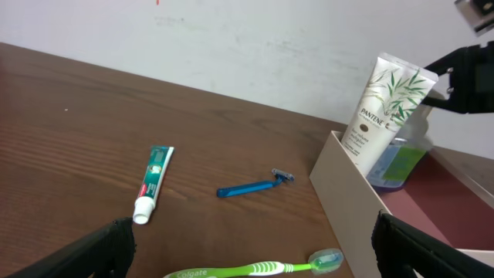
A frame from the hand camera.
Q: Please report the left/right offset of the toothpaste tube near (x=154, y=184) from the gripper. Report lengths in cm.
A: Estimate: 11.1 cm to the left.
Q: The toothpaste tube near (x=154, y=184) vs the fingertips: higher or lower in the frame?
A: In the frame, the toothpaste tube near (x=154, y=184) appears higher than the fingertips.
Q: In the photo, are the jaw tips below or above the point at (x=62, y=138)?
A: In the photo, the jaw tips are below the point at (x=62, y=138).
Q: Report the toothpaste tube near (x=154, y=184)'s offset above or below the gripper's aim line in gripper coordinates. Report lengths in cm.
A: It's 10.5 cm down.
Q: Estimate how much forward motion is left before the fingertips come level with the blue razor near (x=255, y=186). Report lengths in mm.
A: About 218 mm.
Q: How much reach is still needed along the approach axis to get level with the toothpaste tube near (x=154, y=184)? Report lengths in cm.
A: 17.2 cm from the fingertips.
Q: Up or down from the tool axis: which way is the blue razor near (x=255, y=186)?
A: You'd move down.
